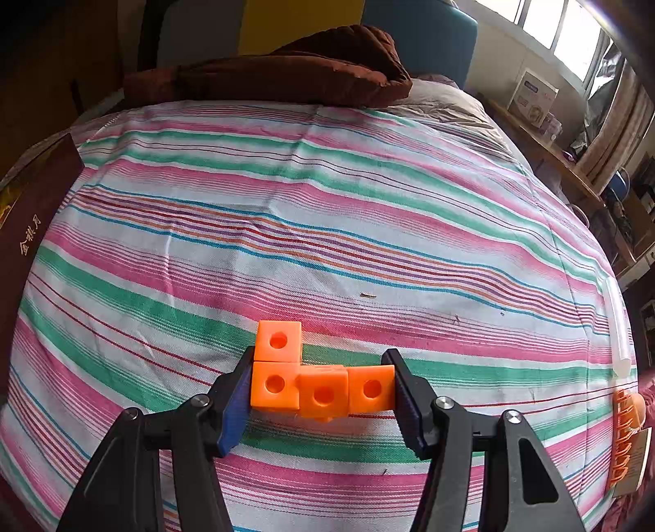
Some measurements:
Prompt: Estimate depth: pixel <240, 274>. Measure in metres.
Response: around 0.139 m

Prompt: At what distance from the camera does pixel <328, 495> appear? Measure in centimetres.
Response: around 8.6 cm

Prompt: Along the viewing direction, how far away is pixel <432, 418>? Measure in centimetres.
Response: around 6.9 cm

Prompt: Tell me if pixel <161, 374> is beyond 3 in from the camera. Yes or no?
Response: yes

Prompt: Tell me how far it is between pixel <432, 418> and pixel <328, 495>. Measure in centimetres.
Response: around 6.5 cm

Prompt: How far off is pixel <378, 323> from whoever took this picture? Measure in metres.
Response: around 0.137 m

